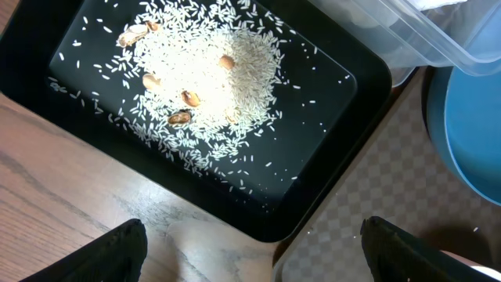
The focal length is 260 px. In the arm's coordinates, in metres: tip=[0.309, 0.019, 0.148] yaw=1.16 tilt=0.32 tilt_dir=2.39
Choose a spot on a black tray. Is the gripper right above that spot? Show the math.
Black tray: at (310, 151)
Where the gripper would land: (233, 151)
Gap right in the picture ≈ 0.077 m
Gap up in the picture ≈ 0.000 m
Picture right, in the arm's axes = (cos(yaw), sin(yaw)) = (cos(1.16), sin(1.16)) = (0.399, 0.917)
Picture up, in the arm's axes = (-sin(yaw), cos(yaw)) = (-0.917, 0.399)
Move = gap right × picture right + gap up × picture up = 0.077 × (0.399, 0.917) + 0.000 × (-0.917, 0.399) = (0.031, 0.071) m
Target = tip + move = (0.309, 0.019) + (0.031, 0.071) = (0.340, 0.090) m
Distance to move = √(0.031² + 0.071²) = 0.077 m
Lined up (within 0.02 m)? 0.077 ≥ 0.02, so no
